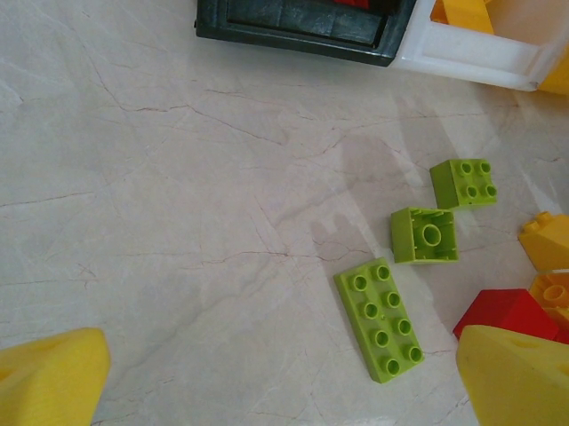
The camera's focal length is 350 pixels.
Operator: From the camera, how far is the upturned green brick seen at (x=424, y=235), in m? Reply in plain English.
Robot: Looking through the camera, the upturned green brick seen at (x=424, y=235) is about 0.211 m away.
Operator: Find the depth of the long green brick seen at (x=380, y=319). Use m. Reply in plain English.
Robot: The camera is separated from the long green brick seen at (x=380, y=319) by 0.195 m.
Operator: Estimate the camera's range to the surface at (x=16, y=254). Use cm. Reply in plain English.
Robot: The surface at (x=16, y=254) appears at a camera distance of 16.0 cm.
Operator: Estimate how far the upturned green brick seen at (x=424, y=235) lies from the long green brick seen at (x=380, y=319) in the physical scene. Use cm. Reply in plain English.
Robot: A straight line from the long green brick seen at (x=380, y=319) to the upturned green brick seen at (x=424, y=235) would be 5.8 cm long.
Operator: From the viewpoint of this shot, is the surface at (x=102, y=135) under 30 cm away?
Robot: yes
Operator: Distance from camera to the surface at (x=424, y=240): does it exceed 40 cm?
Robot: no
